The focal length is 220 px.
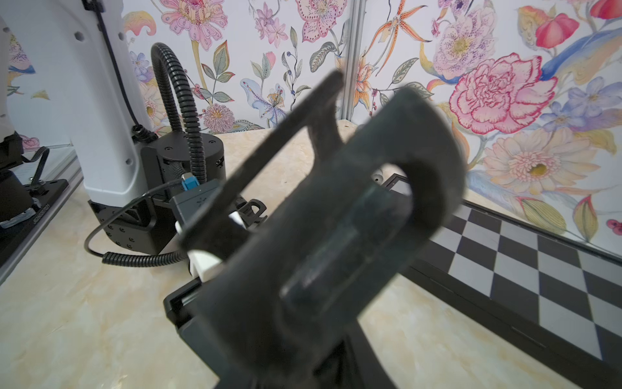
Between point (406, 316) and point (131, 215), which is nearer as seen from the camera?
point (131, 215)

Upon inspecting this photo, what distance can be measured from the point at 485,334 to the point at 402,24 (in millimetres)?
597

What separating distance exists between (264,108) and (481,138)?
1.836ft

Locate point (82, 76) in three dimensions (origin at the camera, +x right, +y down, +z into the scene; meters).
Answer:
(-0.168, -0.077, 0.164)

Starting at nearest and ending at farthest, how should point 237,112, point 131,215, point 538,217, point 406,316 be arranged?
point 131,215, point 406,316, point 538,217, point 237,112

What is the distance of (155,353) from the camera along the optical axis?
19.9 cm

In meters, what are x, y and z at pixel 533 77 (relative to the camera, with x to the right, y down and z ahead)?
(0.360, -0.159, 0.340)

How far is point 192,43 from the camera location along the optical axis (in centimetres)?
55.9

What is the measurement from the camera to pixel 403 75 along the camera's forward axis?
1.807 feet

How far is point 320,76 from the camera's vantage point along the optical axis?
70.2cm

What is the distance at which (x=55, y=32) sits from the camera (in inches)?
5.93

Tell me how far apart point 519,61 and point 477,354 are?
0.411 meters

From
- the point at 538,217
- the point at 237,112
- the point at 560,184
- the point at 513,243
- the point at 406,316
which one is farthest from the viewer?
the point at 237,112

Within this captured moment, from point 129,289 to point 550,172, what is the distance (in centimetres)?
60.9

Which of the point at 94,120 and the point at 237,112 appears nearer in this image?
the point at 94,120

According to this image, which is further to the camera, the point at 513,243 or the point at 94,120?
the point at 513,243

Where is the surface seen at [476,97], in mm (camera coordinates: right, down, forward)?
(330, -158, 415)

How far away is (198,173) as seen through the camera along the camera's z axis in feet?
0.540

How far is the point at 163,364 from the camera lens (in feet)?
0.630

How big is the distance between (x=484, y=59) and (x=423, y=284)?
398 mm

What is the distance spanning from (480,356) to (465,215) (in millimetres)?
158

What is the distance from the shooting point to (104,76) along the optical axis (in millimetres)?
178

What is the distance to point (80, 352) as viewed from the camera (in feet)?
0.651
